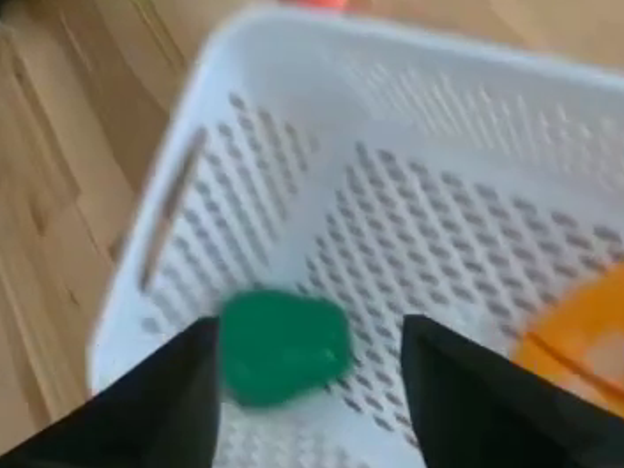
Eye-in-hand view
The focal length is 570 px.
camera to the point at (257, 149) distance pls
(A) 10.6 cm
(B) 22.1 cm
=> B
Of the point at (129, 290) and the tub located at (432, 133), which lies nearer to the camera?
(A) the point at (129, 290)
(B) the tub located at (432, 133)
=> A
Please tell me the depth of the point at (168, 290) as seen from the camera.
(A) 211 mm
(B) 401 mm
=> A
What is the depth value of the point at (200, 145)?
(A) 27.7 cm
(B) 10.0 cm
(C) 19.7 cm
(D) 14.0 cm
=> C
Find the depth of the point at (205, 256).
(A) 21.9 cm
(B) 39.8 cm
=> A
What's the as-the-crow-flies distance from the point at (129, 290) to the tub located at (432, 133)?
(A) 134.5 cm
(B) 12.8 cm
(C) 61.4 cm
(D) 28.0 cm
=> B
